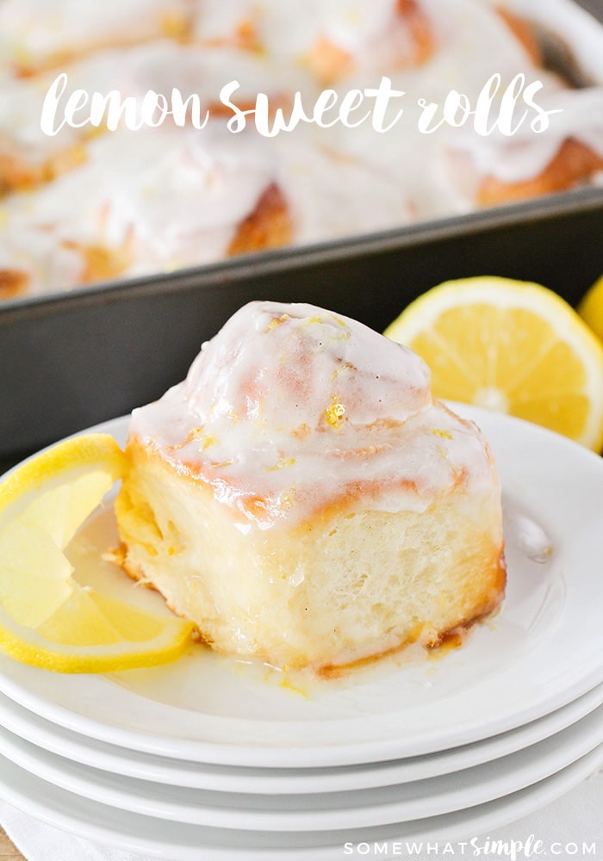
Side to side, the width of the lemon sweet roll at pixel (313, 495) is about 8.0 cm.
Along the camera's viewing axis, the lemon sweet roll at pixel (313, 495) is 38.3 cm out.
